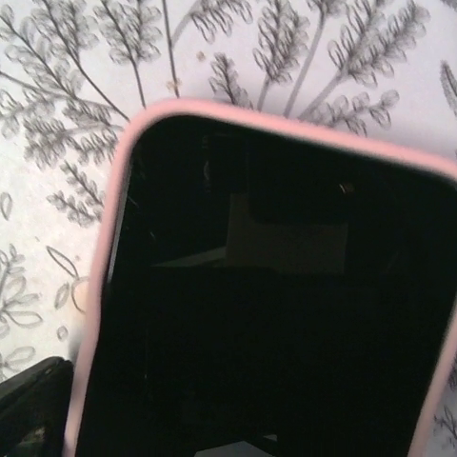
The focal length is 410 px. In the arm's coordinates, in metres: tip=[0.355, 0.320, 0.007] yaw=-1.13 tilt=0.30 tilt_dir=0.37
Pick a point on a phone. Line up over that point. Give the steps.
Phone: at (290, 259)
Going straight down, the gripper lands at: (274, 377)
Error right in the image ≈ 0.003 m
Error up in the image ≈ 0.028 m
Image right, in the arm's axes = (cos(yaw), sin(yaw)) = (cos(-1.13), sin(-1.13)) = (0.427, -0.904)
Image up, in the arm's axes = (-sin(yaw), cos(yaw)) = (0.904, 0.427)
Move = error right × image right + error up × image up = 0.003 × (0.427, -0.904) + 0.028 × (0.904, 0.427) = (0.027, 0.009) m
New position = tip + move = (0.355, 0.320) + (0.027, 0.009) = (0.382, 0.329) m
Length of the move = √(0.027² + 0.009²) = 0.028 m
Already lined up (within 0.02 m)? 0.028 ≥ 0.02, so no
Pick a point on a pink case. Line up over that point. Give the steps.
Pink case: at (378, 149)
Going straight down, the gripper lands at: (274, 377)
Error right in the image ≈ 0.022 m
Error up in the image ≈ 0.052 m
Image right, in the arm's axes = (cos(yaw), sin(yaw)) = (cos(-1.13), sin(-1.13)) = (0.427, -0.904)
Image up, in the arm's axes = (-sin(yaw), cos(yaw)) = (0.904, 0.427)
Move = error right × image right + error up × image up = 0.022 × (0.427, -0.904) + 0.052 × (0.904, 0.427) = (0.056, 0.002) m
New position = tip + move = (0.355, 0.320) + (0.056, 0.002) = (0.411, 0.322) m
Length of the move = √(0.056² + 0.002²) = 0.056 m
Already lined up (within 0.02 m)? 0.056 ≥ 0.02, so no
